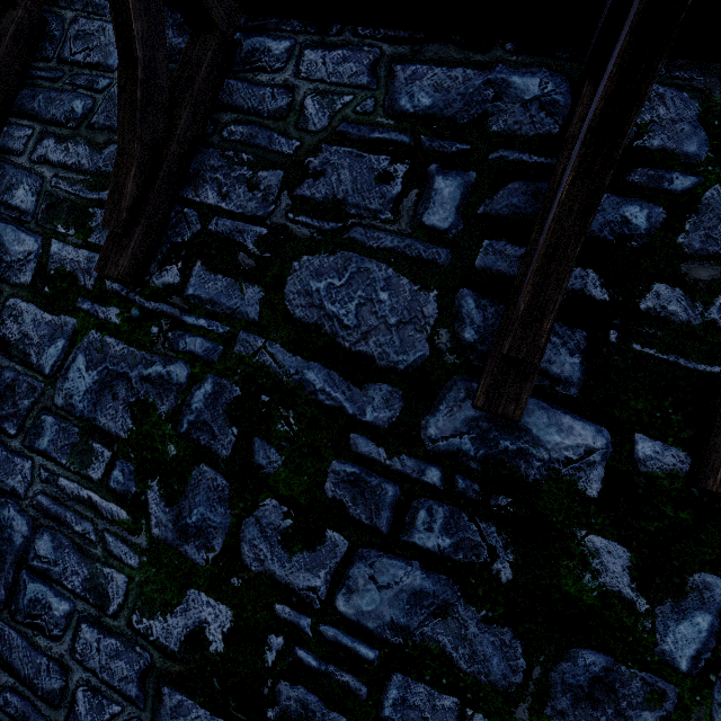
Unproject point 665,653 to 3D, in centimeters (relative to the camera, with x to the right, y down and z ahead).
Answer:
(119, 115, 141)

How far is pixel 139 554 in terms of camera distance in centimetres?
196

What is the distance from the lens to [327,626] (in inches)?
67.0

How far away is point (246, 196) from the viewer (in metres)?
2.11

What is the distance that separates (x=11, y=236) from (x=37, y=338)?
809 mm

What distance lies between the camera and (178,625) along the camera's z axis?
186 centimetres

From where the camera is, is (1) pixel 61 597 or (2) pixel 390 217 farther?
(1) pixel 61 597

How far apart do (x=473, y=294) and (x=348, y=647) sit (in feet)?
5.76

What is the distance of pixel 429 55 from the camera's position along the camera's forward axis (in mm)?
1970

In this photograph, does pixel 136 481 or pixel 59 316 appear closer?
pixel 136 481

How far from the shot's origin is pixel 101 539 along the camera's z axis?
79.8 inches

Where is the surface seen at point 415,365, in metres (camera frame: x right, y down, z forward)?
(0.27, 0.02, 1.77)

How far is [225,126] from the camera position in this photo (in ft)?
7.25

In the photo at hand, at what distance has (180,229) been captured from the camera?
2.18 meters

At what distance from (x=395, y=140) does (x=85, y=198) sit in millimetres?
2066

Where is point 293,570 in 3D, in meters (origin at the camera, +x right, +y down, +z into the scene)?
(-0.33, 1.03, 1.77)

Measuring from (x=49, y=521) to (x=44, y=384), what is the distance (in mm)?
818

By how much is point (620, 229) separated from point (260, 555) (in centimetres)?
232

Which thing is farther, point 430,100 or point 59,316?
point 59,316

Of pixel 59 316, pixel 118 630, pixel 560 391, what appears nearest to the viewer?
pixel 560 391

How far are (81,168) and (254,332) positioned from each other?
1779mm

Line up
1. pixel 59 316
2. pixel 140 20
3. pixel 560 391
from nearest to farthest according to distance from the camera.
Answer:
pixel 560 391 < pixel 140 20 < pixel 59 316

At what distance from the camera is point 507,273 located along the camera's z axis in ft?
5.68
